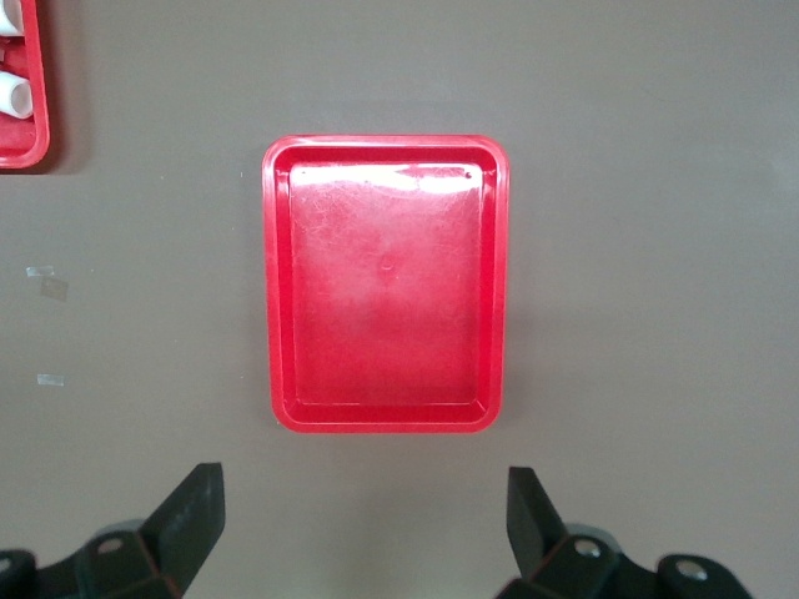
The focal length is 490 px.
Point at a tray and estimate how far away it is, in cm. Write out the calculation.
Position in the image: (387, 225)
Endpoints: (386, 136), (386, 432)
Size in pixels = 432 - 136 = 296 px
Physical size ≈ 33.3 cm
Distance = focal length × physical size / size in pixels = 490 × 33.3 / 296 = 55.1 cm
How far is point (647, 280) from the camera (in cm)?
56.9
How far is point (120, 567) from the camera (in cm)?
9.8
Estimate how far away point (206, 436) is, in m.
0.593
